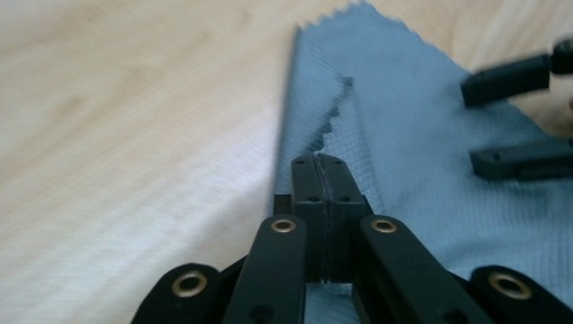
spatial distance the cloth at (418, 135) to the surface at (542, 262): 80 mm
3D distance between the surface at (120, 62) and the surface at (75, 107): 37 mm
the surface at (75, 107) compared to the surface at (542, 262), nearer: the surface at (542, 262)
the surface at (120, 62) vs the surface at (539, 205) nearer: the surface at (539, 205)
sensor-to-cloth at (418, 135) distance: 168 mm
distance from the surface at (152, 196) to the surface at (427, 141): 150 mm
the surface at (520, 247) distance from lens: 130 mm
